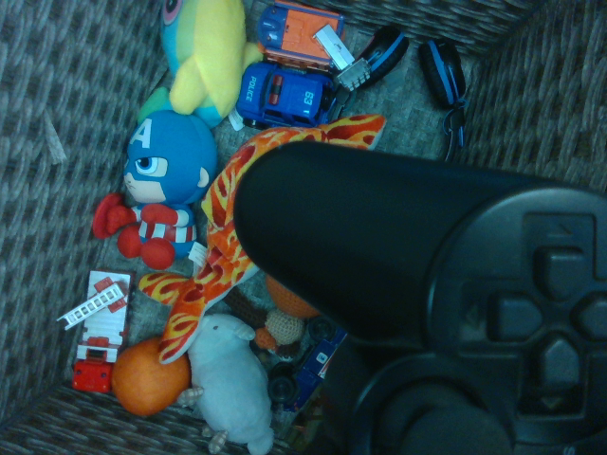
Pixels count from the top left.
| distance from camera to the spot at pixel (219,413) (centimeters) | 37.5 |
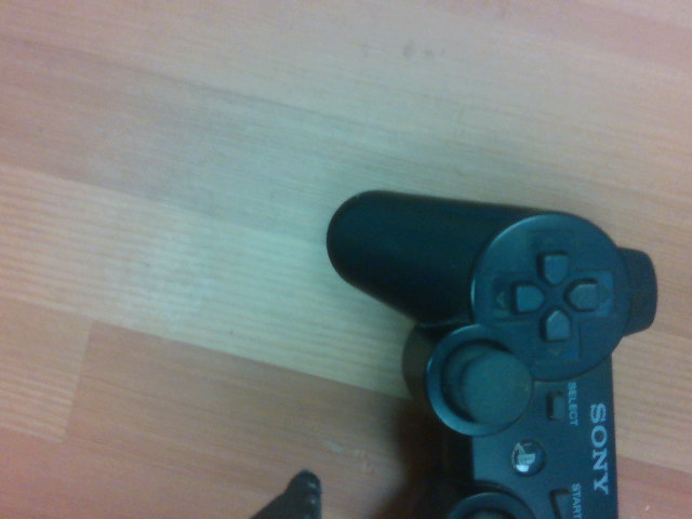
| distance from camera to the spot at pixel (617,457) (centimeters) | 22.0 |
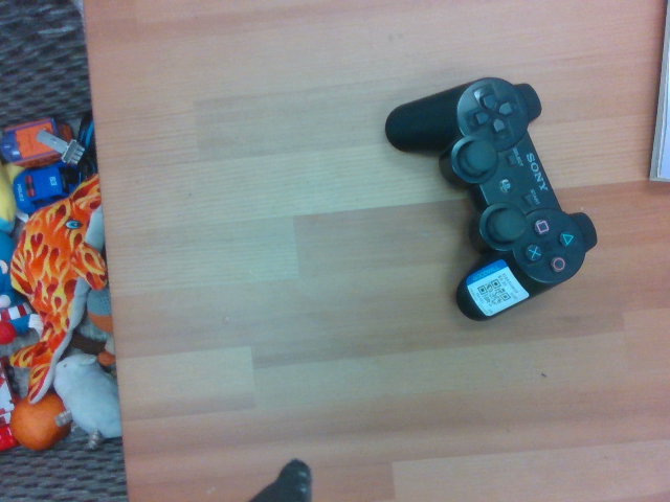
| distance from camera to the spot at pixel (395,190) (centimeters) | 43.9 |
